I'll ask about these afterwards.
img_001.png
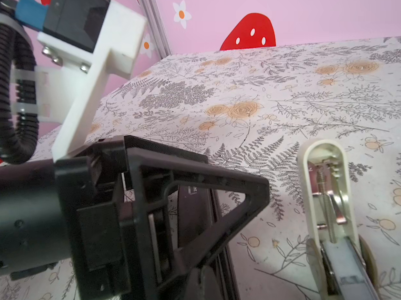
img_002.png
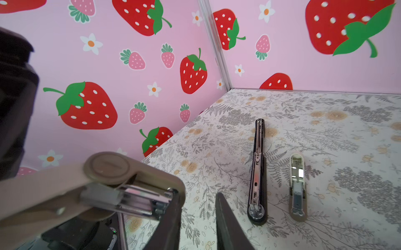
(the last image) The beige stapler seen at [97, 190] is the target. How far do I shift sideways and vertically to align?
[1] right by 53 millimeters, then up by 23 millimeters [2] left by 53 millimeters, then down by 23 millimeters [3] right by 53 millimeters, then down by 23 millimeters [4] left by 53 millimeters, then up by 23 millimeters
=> 4
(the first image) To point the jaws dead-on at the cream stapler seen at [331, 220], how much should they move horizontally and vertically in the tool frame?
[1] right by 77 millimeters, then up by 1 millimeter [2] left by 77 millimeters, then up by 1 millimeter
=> 1
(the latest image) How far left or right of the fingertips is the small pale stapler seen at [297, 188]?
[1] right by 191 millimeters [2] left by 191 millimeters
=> 1
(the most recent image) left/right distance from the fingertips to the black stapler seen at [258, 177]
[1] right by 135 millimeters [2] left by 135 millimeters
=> 1
